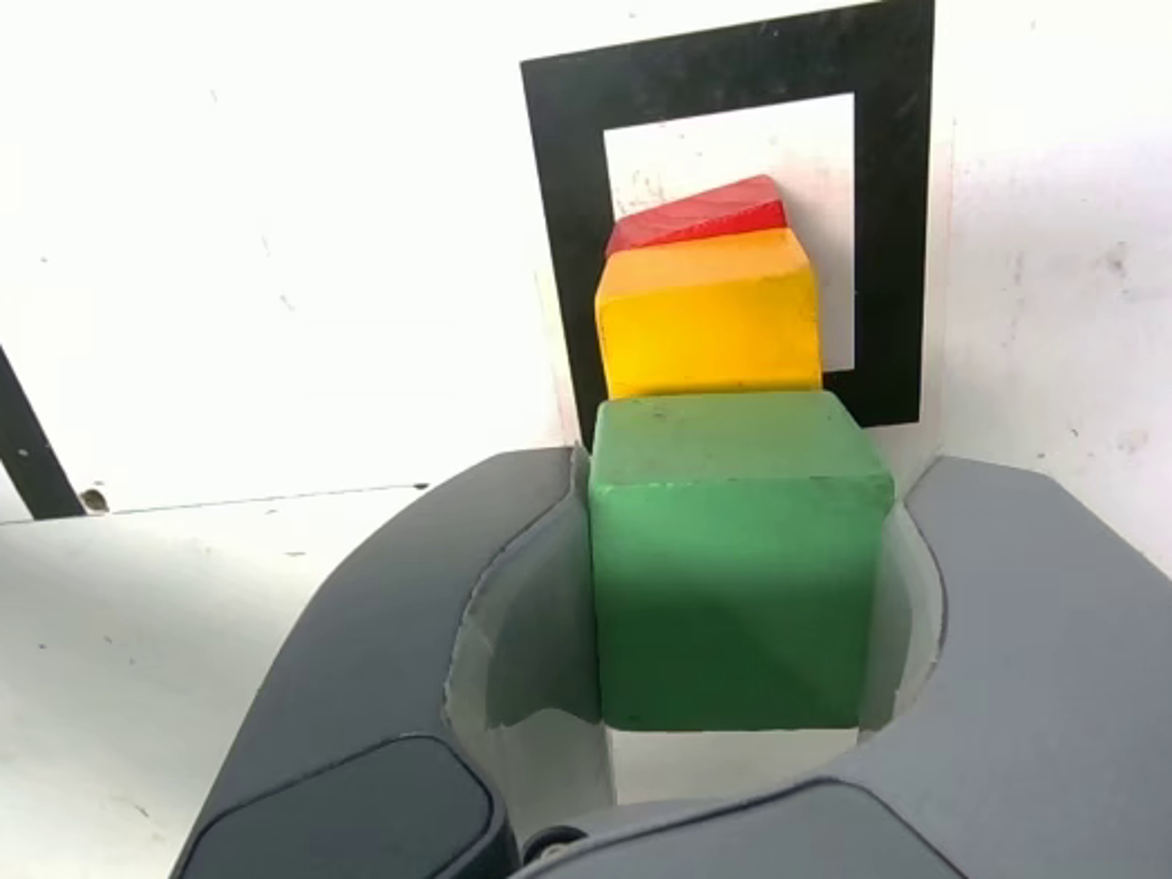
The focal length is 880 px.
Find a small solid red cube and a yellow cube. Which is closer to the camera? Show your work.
Small solid red cube: pixel (741, 206), depth ≈ 19.1 cm
Yellow cube: pixel (707, 314), depth ≈ 15.5 cm
Comparison: 15.5 < 19.1
Answer: yellow cube
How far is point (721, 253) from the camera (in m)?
0.173
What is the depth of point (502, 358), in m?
0.250
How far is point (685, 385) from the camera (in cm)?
15.9
